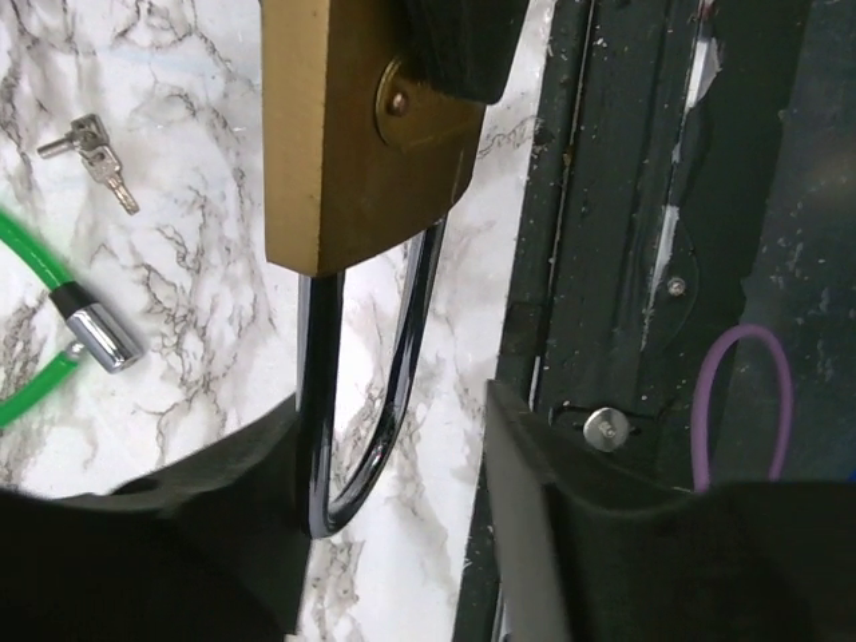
To move the view from the key at (x=102, y=163) over to the brass padlock, should the frame pan right or left?
Right.
Does nudging the key at (x=102, y=163) on its left side, as the camera sees it, move it closer or farther, relative to the brass padlock?
Closer.
